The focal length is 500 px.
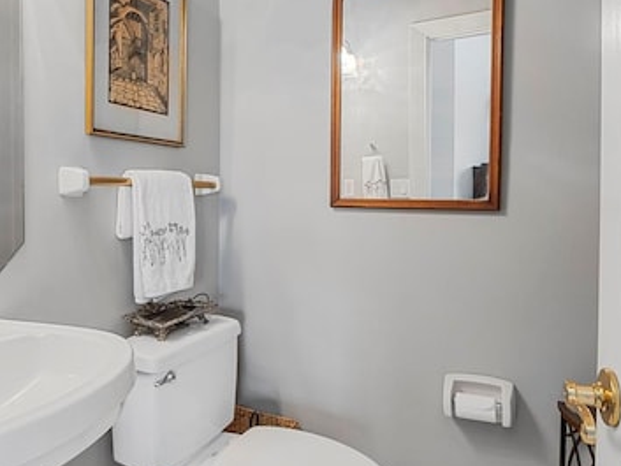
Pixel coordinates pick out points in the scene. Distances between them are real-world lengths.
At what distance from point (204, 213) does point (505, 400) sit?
1.17 meters

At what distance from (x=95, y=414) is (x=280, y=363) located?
130 centimetres

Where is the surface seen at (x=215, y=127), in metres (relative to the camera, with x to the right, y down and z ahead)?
(-0.39, -0.43, 1.96)

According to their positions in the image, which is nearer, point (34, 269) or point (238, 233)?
point (34, 269)

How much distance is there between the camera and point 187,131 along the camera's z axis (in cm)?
178

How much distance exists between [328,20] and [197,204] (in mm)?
824

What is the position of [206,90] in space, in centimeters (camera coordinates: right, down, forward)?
(-42, -56, 189)

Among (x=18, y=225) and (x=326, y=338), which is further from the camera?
(x=326, y=338)

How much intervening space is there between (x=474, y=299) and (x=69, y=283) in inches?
48.8

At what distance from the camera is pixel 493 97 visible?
5.31 ft

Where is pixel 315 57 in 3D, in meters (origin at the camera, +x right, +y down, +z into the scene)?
(0.01, -0.65, 1.84)

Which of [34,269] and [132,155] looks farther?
[132,155]

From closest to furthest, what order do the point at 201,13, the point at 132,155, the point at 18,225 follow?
the point at 18,225 → the point at 132,155 → the point at 201,13

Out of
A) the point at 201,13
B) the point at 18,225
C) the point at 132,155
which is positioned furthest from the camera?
the point at 201,13

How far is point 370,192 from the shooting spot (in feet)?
5.85

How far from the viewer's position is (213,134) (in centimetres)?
195

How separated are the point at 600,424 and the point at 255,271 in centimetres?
134

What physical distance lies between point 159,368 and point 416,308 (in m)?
0.88

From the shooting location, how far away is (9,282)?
1119mm

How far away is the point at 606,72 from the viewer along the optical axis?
2.46 feet

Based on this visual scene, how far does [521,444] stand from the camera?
169cm

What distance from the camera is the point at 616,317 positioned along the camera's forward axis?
2.36ft

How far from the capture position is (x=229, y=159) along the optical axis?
6.51 ft
